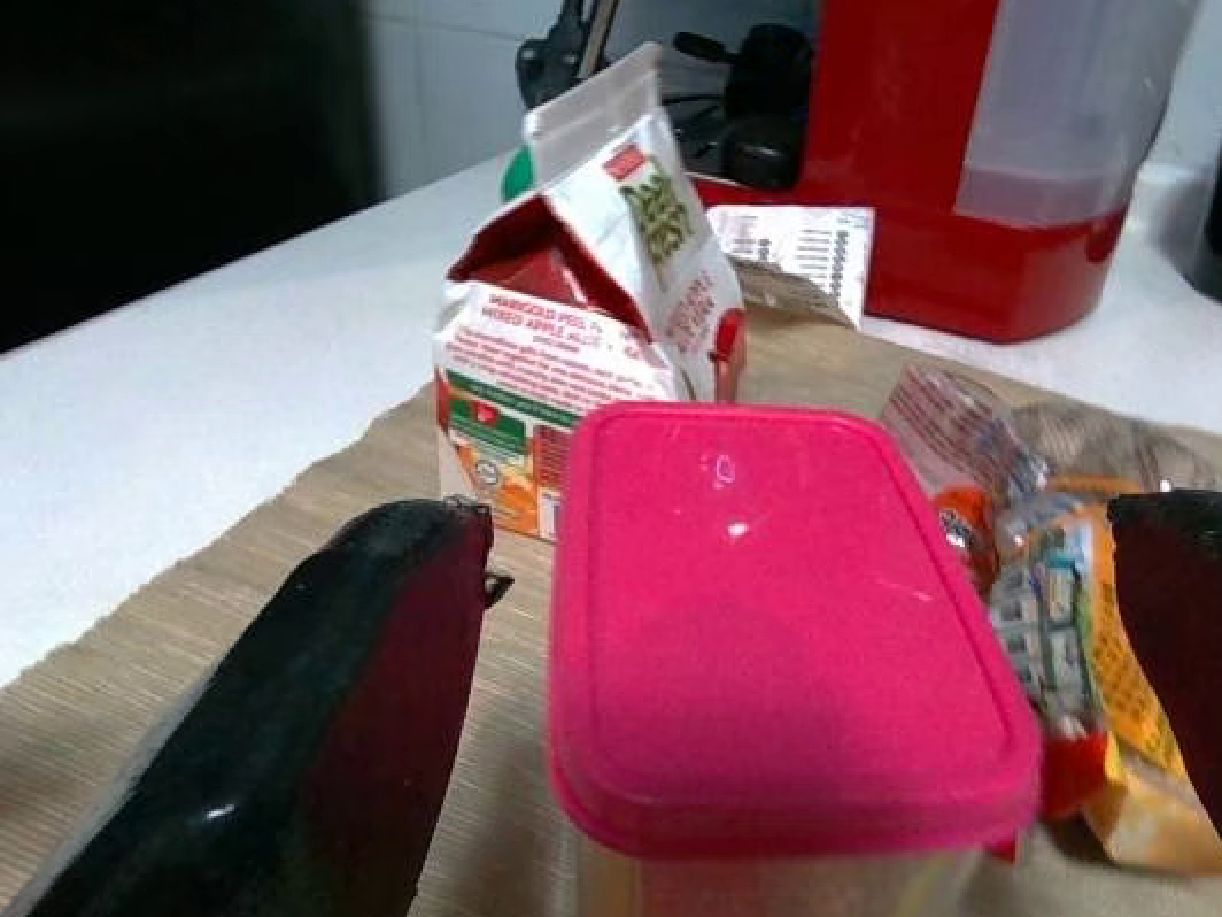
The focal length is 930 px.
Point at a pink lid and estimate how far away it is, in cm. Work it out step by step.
Location: (784, 679)
Endpoints: (552, 630), (991, 630)
Size in the image = 991 - 552 = 439 px
Real size ≈ 6.3 cm
Depth = focal length × real size / size in the image = 930 × 6.3 / 439 = 13.3 cm
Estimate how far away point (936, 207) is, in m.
0.372
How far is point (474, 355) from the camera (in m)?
0.218
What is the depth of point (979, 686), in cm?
12.5
